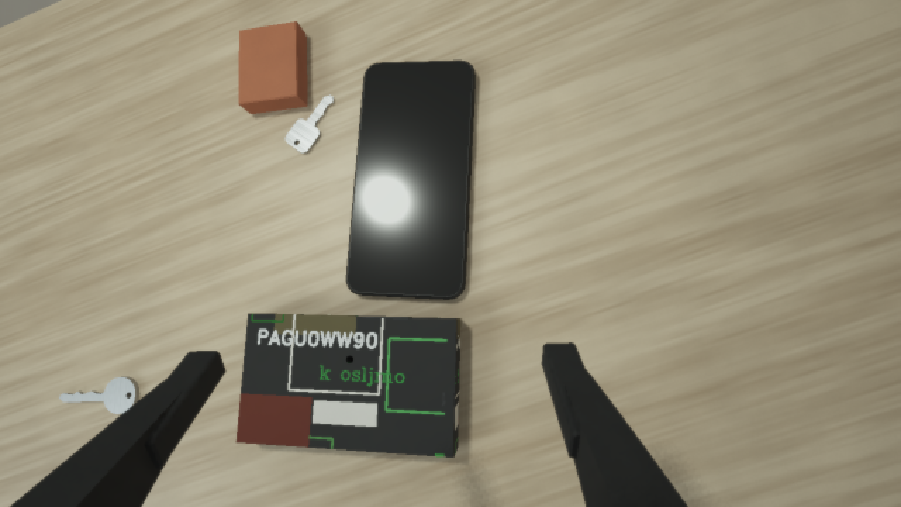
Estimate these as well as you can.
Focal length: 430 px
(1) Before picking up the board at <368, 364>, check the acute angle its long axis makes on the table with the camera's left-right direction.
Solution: About 1°.
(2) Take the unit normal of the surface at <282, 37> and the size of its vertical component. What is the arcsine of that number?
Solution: About 90°.
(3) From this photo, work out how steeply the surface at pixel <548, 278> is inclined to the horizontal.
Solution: About 0°.
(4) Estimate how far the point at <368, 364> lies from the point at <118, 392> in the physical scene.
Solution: About 174 mm.
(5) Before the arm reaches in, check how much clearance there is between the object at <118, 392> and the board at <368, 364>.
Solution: About 83 mm.
